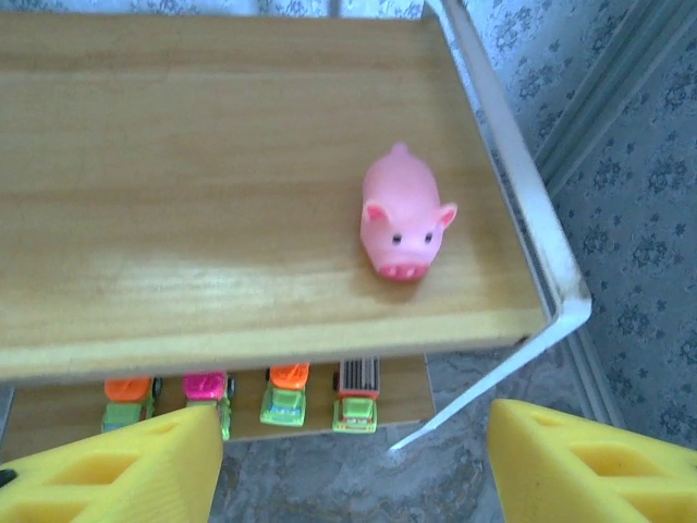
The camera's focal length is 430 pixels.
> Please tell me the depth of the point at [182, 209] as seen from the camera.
Approx. 6.7 inches.
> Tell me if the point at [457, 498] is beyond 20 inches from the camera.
No.
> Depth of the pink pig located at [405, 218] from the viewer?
Approx. 5.7 inches.
